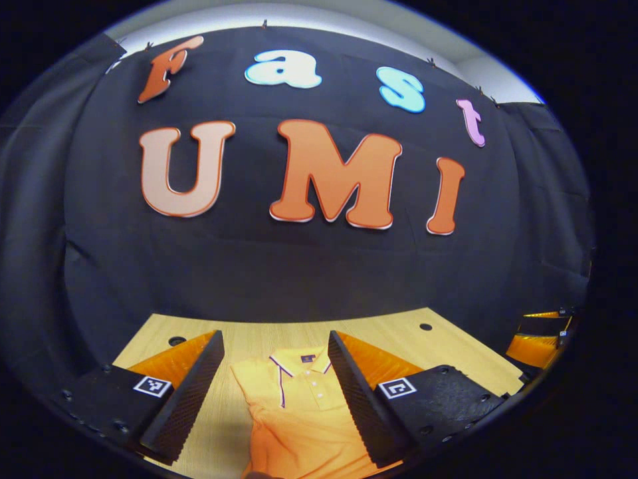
How far apart are the point at (145, 119) and the point at (216, 313) in real space, point to point? Answer: The actual distance between the point at (145, 119) and the point at (216, 313) is close to 0.780 metres.
what's the real distance the point at (404, 268) to the point at (385, 124) Answer: The 3D distance between the point at (404, 268) and the point at (385, 124) comes to 0.554 metres.
What's the camera's distance to the point at (359, 110)? Answer: In this image, the depth of the point at (359, 110) is roughly 0.547 metres.
Is it the point at (142, 175) or the point at (404, 268) that's closer to the camera? Answer: Looking at the point at (142, 175) and the point at (404, 268), the camera sits closer to the point at (142, 175).
What's the as-the-crow-flies distance from the point at (273, 255) to the point at (142, 175)? Answer: Straight-line distance, the point at (273, 255) to the point at (142, 175): 0.494 metres.
